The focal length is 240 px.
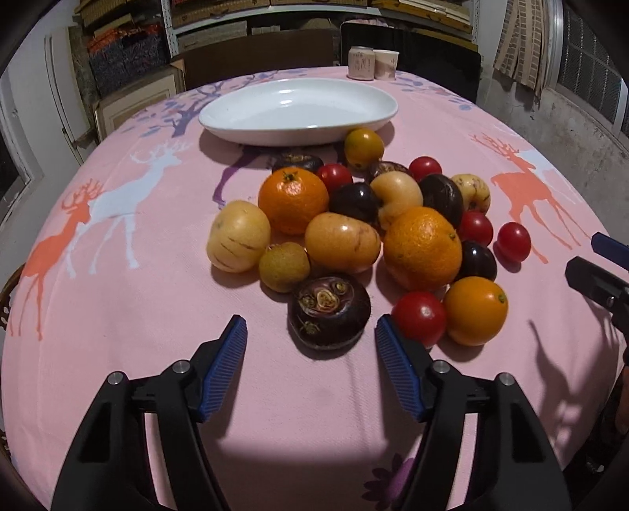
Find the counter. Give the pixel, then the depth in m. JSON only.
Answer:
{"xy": [117, 314], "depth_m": 0.124}

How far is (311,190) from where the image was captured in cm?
14.4

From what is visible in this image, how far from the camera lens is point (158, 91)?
2.925ft

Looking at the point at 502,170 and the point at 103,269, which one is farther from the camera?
the point at 502,170

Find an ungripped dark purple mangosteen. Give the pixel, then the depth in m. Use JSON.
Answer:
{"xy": [328, 311], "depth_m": 0.108}

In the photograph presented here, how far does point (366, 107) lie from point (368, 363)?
330 millimetres

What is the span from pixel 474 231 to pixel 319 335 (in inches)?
4.91

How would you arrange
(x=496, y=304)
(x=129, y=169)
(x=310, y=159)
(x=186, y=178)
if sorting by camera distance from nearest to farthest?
(x=496, y=304) < (x=310, y=159) < (x=186, y=178) < (x=129, y=169)

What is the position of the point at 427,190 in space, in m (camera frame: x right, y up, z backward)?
(0.081, 0.048, -0.150)

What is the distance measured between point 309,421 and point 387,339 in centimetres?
5.3

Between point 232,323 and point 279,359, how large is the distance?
3.0cm

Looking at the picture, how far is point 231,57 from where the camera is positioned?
91.2 centimetres

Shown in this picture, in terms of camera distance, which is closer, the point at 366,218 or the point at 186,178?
the point at 366,218

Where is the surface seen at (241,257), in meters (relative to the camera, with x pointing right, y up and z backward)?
(-0.037, 0.001, -0.125)

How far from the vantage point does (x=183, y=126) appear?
0.310m

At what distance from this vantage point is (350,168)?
0.689ft

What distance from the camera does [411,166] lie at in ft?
0.617

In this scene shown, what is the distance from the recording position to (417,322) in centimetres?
10.0

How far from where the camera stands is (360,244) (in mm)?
120
